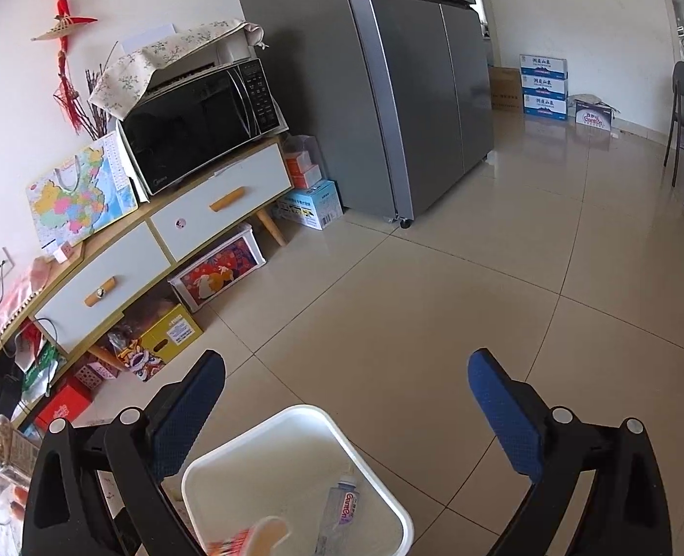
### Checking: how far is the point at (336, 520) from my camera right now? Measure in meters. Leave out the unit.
0.385

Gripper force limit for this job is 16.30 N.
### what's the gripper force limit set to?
16.30 N

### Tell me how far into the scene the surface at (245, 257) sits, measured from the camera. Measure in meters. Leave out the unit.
1.027

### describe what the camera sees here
A tiled room seen past two black gripper fingers with blue pads, with a white bin in front, a low wooden cabinet on the left and a big grey fridge behind.

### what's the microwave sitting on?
It's on top of the low wooden cabinet with white drawers.

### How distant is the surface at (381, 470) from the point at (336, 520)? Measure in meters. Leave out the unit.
0.137

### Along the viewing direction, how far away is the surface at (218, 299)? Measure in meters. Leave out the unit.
0.984

